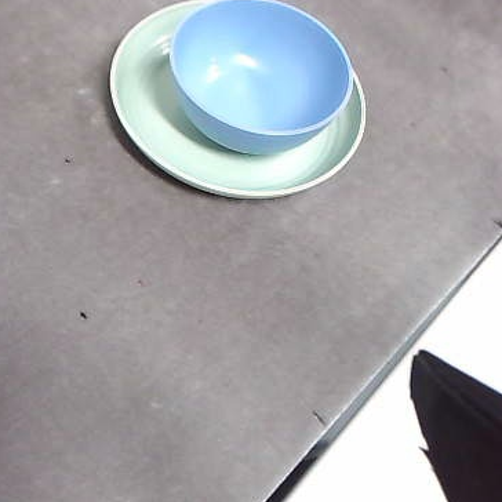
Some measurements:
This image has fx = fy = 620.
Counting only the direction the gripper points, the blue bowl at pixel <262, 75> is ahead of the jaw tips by 418 mm.
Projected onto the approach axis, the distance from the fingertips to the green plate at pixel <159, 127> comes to 365 mm.
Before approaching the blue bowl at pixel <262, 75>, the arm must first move 54 mm right and 4 mm up.
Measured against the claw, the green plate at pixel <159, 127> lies left.
